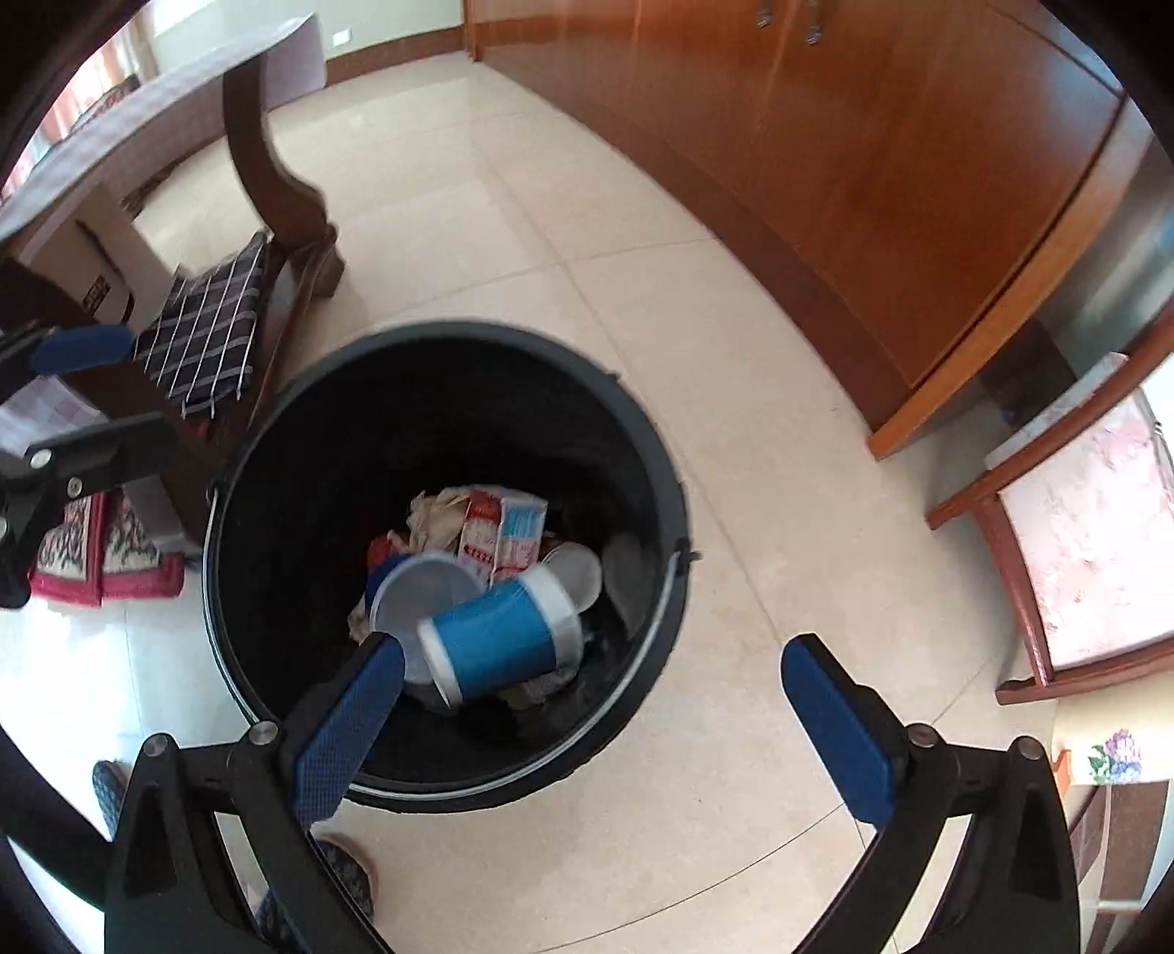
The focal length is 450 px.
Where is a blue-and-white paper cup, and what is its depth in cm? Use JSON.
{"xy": [515, 634], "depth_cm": 24.4}
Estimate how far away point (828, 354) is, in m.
0.532
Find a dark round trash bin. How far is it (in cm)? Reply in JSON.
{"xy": [434, 405], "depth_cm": 27.1}
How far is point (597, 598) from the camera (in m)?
0.327
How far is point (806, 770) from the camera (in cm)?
35.9
